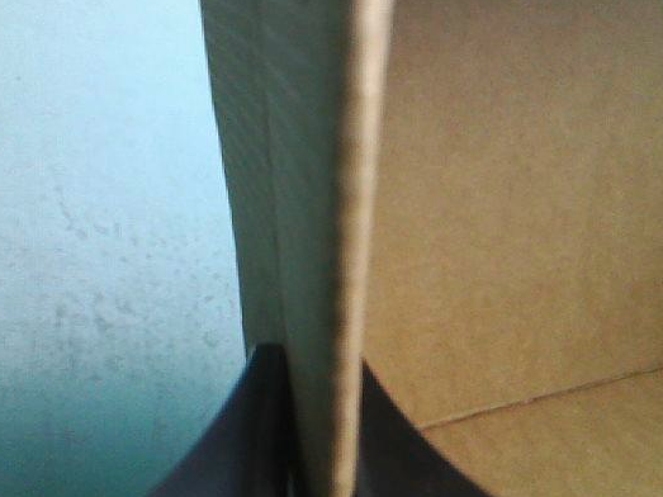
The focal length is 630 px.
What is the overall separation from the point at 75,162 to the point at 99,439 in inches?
6.08

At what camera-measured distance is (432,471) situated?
77 mm

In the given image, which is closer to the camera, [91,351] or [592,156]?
[592,156]

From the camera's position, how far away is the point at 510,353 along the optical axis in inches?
8.38

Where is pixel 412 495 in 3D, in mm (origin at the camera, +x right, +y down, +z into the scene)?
(9, 27, 71)

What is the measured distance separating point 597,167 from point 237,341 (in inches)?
9.13

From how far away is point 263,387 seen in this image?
0.098 metres

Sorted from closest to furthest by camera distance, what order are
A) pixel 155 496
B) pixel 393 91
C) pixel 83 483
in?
1. pixel 155 496
2. pixel 393 91
3. pixel 83 483

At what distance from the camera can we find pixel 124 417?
0.314 metres

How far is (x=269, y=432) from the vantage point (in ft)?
0.281

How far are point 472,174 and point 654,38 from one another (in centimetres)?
6.5

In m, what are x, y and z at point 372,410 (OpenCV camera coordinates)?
(0.006, 0.023, 0.091)

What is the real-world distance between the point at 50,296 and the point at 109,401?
2.43 inches

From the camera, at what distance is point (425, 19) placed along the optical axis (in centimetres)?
16.9

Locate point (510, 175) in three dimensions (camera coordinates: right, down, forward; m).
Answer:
(0.053, -0.022, 0.190)

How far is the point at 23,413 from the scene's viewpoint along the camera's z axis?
11.39 inches

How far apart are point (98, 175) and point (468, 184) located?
0.811ft

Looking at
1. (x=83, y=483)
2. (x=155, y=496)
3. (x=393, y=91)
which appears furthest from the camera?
(x=83, y=483)

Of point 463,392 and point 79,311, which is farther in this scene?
point 79,311

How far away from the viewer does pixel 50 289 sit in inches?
12.53

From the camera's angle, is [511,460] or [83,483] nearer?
[511,460]

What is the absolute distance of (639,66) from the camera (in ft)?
0.616
